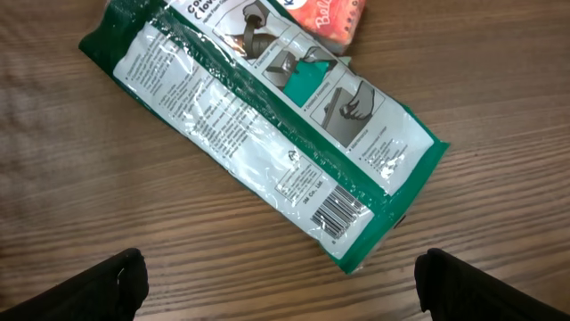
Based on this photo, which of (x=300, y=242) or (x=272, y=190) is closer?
(x=272, y=190)

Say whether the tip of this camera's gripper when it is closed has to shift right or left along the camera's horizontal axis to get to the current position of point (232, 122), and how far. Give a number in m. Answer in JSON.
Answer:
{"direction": "left", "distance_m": 0.039}

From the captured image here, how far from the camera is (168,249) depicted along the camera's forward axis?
24.3 cm

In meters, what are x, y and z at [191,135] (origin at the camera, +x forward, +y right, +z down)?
(0.224, -0.073, -0.020)

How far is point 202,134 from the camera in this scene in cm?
22.2

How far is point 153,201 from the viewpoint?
0.799 feet

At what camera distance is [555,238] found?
0.297 metres

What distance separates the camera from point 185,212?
0.247 m

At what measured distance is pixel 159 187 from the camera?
245 millimetres

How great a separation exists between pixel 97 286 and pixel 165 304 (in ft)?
0.647

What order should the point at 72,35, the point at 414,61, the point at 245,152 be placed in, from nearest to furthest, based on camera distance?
the point at 245,152
the point at 72,35
the point at 414,61

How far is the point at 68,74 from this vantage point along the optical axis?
240 mm

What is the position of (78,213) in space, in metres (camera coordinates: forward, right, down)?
(0.235, -0.170, 0.043)

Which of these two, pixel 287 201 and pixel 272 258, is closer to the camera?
pixel 287 201

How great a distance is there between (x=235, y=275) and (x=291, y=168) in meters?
0.108

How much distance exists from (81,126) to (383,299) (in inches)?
12.06

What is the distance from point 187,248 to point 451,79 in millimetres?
299

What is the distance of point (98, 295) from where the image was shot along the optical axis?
73mm

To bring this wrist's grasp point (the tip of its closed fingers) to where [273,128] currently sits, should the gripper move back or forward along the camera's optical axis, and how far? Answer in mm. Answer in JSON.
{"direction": "forward", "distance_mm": 123}

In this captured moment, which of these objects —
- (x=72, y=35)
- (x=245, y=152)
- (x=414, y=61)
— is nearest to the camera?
(x=245, y=152)

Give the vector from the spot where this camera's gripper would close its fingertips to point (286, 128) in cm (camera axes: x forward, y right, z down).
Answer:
(12.4, 0.1, -5.8)

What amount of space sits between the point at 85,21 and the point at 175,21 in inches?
3.79

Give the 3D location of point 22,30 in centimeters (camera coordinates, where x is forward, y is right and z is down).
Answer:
(23.7, -21.8, -10.8)

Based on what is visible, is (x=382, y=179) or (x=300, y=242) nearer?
(x=382, y=179)

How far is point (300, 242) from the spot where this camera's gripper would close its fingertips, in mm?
169

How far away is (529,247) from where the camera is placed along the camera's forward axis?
0.292 m

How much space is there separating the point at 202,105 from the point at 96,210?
126 mm
